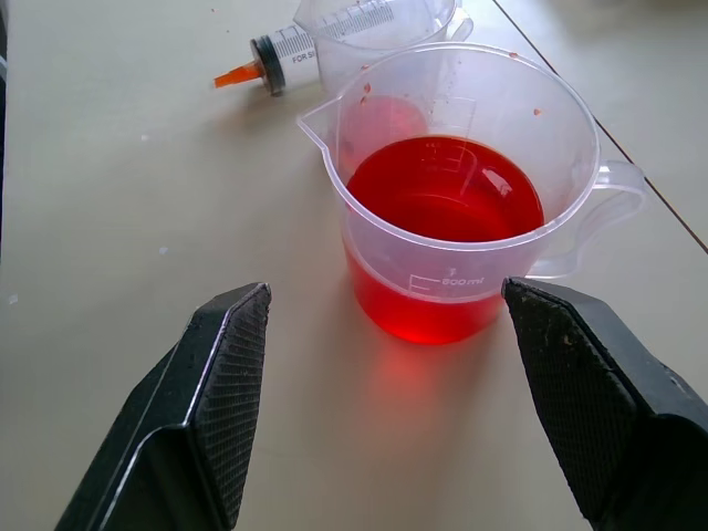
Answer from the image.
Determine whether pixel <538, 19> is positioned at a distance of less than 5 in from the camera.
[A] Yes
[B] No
B

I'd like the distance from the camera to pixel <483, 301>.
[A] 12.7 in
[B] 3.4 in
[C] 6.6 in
C

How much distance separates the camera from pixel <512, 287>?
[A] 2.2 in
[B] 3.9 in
B

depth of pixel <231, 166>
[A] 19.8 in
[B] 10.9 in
B

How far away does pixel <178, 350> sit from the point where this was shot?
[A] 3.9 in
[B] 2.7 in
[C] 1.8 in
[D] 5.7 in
B

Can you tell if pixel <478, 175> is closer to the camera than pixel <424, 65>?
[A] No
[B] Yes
A

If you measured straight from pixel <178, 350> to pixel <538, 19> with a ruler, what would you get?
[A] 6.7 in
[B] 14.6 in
B

